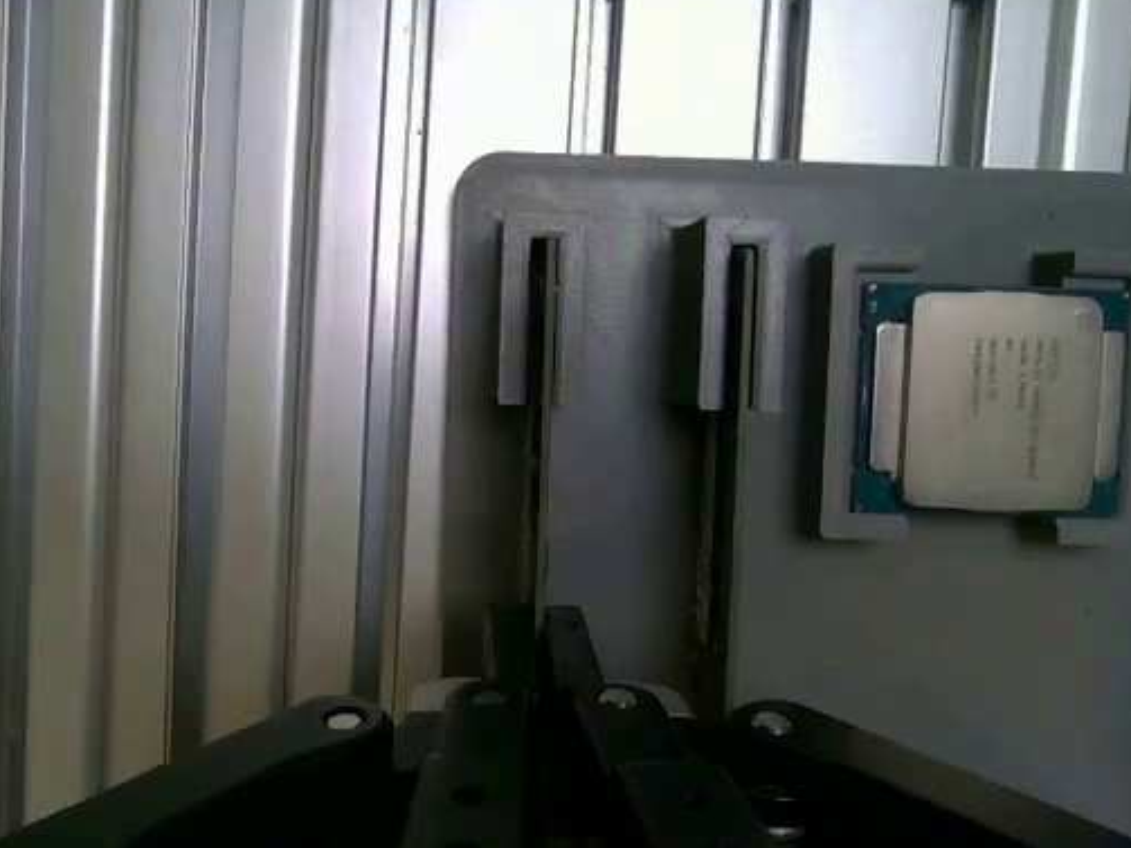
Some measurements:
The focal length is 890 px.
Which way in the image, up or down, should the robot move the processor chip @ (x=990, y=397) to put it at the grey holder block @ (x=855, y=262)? up
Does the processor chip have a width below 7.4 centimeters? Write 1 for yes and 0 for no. 1
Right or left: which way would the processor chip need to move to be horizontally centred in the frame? left
